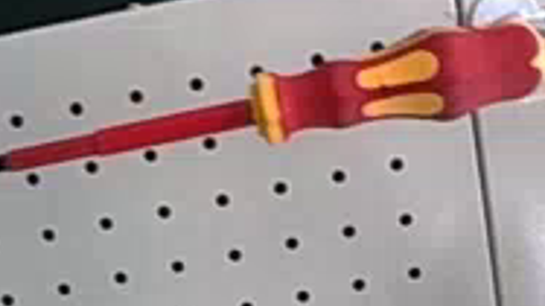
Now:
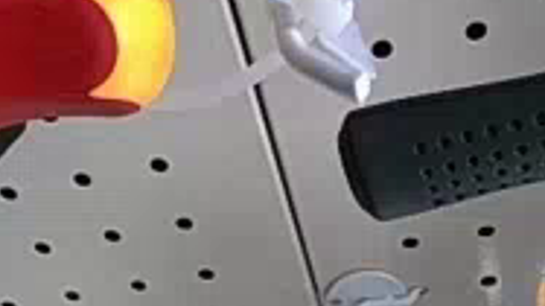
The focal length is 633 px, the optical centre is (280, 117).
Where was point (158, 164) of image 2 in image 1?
[404, 218]
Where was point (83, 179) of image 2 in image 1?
[349, 230]
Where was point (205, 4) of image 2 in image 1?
hidden
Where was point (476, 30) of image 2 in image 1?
out of view
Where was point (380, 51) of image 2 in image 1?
out of view
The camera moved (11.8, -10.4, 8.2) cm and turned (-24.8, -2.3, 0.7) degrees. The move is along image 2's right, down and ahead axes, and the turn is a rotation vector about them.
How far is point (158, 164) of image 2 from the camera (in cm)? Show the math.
In image 1: (404, 218)
Lens distortion: small
With the camera's turn undone = (404, 218) rotated by (24.8, 2.3, -0.7) degrees = (434, -63)
Parallax in x = 434 - 158 = 276 px
Pixels from centre = 434 - 280 = 154 px
Depth = (focal length · move right - pixels from centre · move ahead) / parallax = (633 · 11.8 - 154 · 8.2) / 276 = (7469.4 - 1262.8) / 276 = 6206.6 / 276 = 22.5 cm
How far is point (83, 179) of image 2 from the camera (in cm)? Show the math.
In image 1: (349, 230)
Lens distortion: small
With the camera's turn undone = (349, 230) rotated by (24.8, 2.3, -0.7) degrees = (376, -50)
Parallax in x = 376 - 83 = 293 px
Pixels from centre = 376 - 280 = 96 px
Depth = (focal length · move right - pixels from centre · move ahead) / parallax = (633 · 11.8 - 96 · 8.2) / 293 = (7469.4 - 787.2) / 293 = 6682.2 / 293 = 22.8 cm
